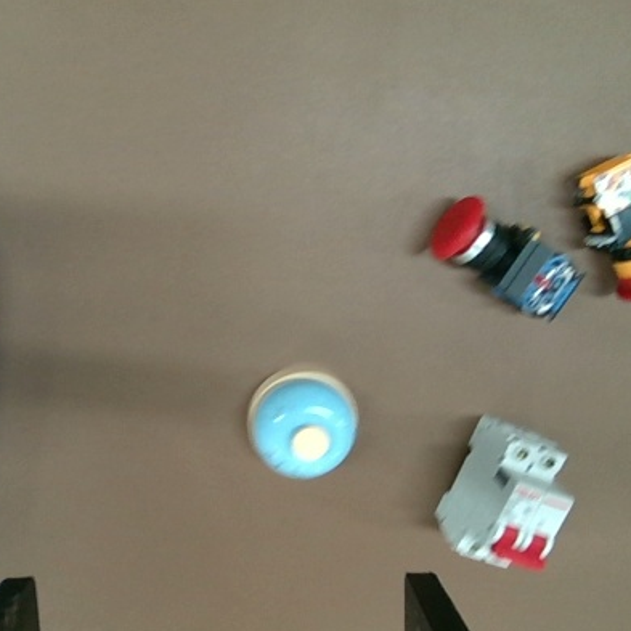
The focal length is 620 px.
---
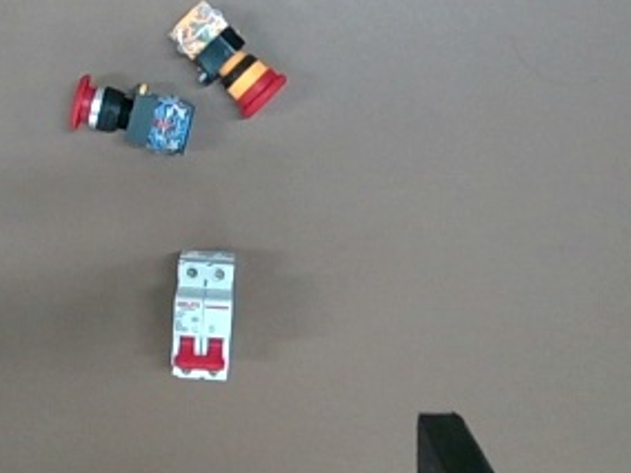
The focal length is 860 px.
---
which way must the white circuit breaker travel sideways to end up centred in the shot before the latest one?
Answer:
left
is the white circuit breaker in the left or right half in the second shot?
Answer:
left
